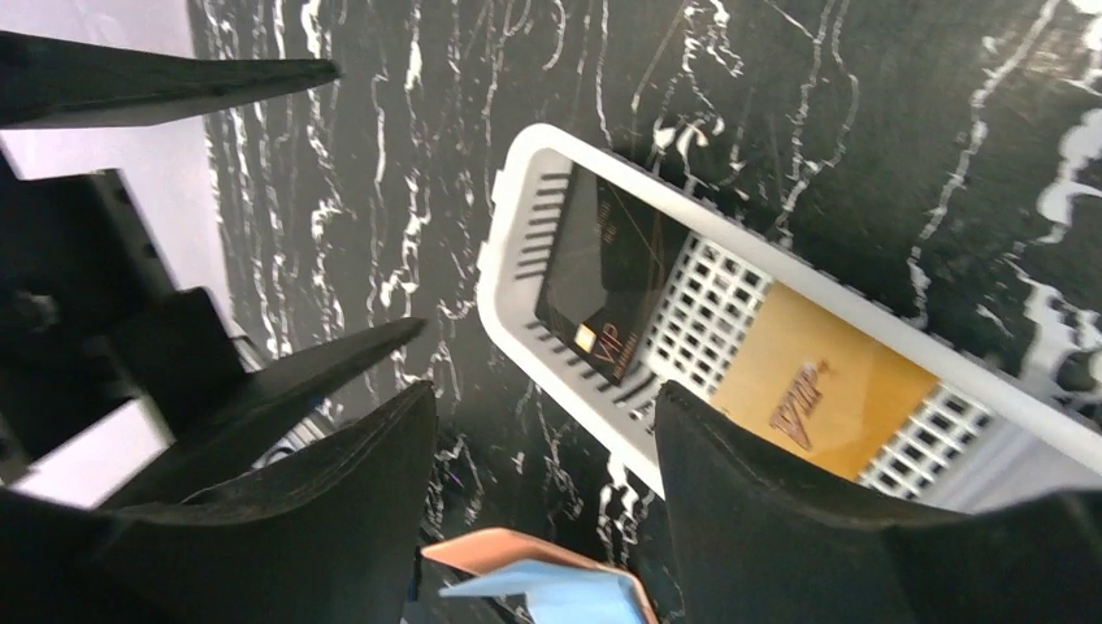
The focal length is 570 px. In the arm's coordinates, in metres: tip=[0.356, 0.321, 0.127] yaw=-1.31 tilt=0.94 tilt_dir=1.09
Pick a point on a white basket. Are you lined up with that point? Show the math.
White basket: at (694, 302)
Going straight down, the gripper lands at: (735, 310)
Error right in the picture ≈ -0.018 m
Error up in the picture ≈ 0.000 m
Picture right, in the arm's axes = (cos(yaw), sin(yaw)) = (cos(-1.31), sin(-1.31)) = (0.258, -0.966)
Picture up, in the arm's axes = (-sin(yaw), cos(yaw)) = (0.966, 0.258)
Move = error right × picture right + error up × picture up = -0.018 × (0.258, -0.966) + 0.000 × (0.966, 0.258) = (-0.005, 0.017) m
New position = tip + move = (0.356, 0.321) + (-0.005, 0.017) = (0.351, 0.338) m
Length of the move = √((-0.005)² + 0.017²) = 0.018 m
Lined up (within 0.02 m)? 0.018 < 0.02, so yes
